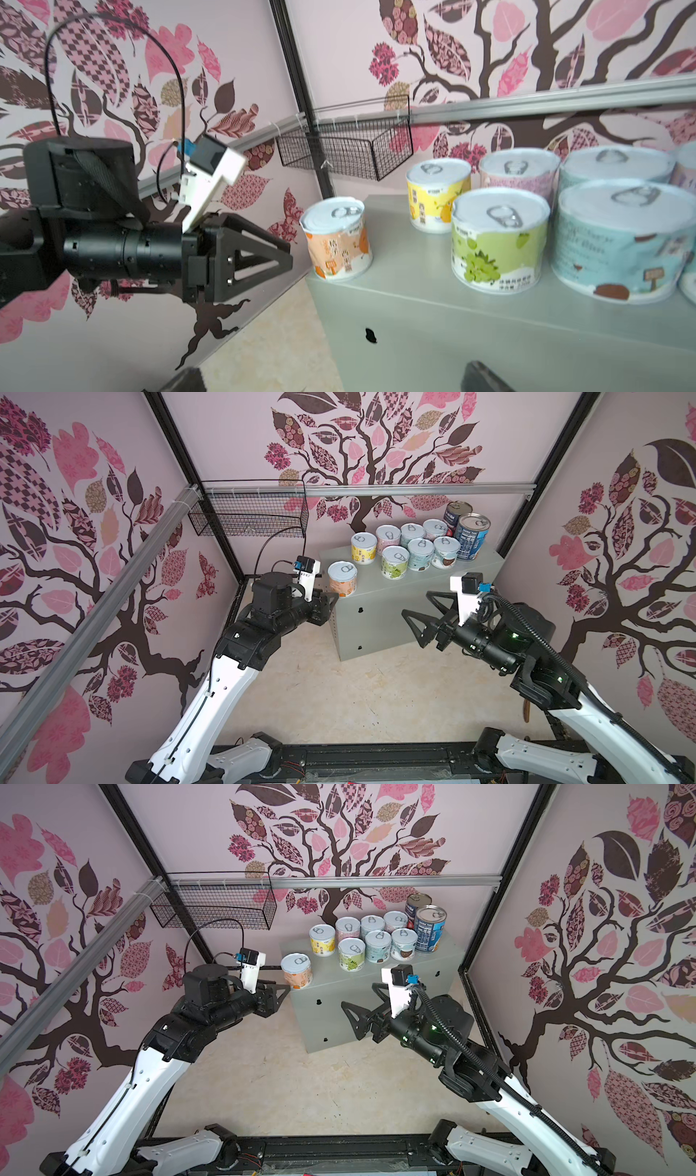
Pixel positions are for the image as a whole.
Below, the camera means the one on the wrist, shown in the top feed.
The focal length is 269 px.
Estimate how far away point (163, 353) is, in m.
0.712
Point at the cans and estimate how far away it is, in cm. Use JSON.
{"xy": [623, 242], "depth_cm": 18.2}
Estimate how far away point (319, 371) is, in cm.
60.9
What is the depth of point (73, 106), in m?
0.521
